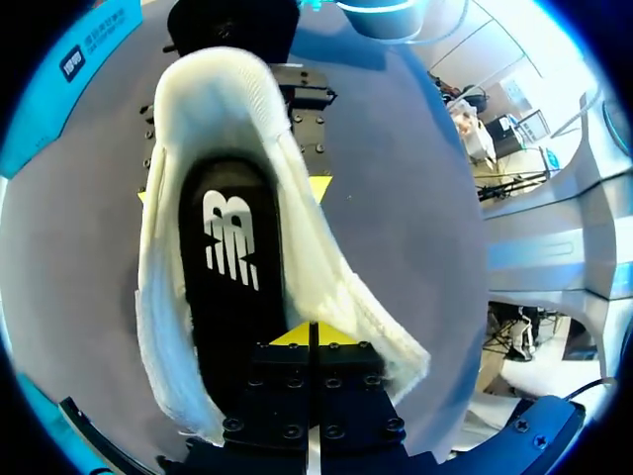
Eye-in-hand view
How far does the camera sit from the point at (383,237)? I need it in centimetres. 18.7cm
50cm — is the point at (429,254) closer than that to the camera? yes
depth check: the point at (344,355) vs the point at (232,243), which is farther the point at (232,243)
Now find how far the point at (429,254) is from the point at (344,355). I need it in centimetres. 17.3cm
